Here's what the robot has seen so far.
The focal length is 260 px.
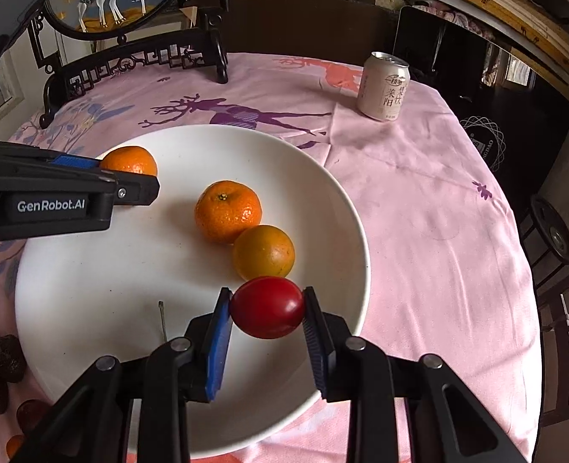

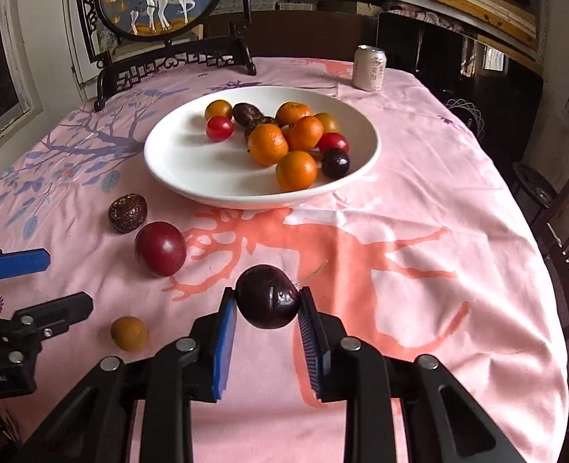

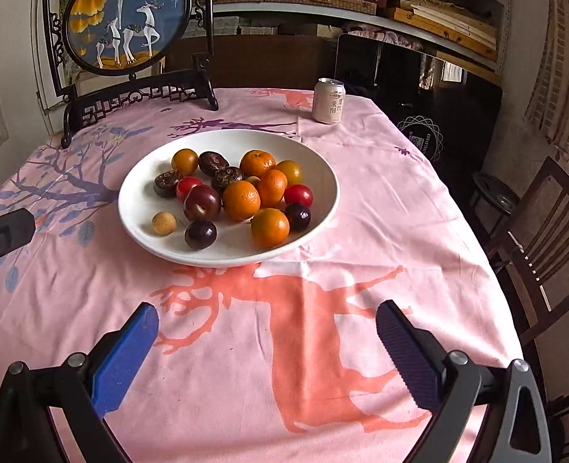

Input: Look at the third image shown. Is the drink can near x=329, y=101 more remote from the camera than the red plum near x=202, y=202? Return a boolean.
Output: True
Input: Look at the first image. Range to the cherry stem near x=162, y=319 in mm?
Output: It's about 144 mm away.
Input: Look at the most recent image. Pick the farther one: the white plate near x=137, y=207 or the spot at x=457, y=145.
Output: I'd go with the spot at x=457, y=145.
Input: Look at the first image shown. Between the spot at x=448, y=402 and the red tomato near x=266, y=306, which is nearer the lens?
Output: The spot at x=448, y=402 is nearer the lens.
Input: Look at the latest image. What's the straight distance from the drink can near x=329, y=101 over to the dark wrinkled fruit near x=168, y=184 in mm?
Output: My estimate is 360 mm.
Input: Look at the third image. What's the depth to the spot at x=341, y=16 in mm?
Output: Close to 898 mm.
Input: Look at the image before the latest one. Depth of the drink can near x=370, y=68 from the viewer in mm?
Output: I'd say 412 mm.
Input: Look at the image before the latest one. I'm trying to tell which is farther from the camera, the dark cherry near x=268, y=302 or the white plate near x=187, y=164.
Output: The white plate, it's more distant.
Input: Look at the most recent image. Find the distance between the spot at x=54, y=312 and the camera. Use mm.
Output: I'd say 174 mm.
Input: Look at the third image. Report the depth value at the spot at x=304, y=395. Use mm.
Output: The depth is 163 mm.
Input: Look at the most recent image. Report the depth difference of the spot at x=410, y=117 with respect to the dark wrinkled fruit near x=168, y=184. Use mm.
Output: That's about 806 mm.
